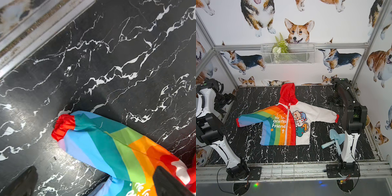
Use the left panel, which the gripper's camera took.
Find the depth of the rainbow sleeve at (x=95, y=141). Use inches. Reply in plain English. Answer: About 9 inches from the camera.
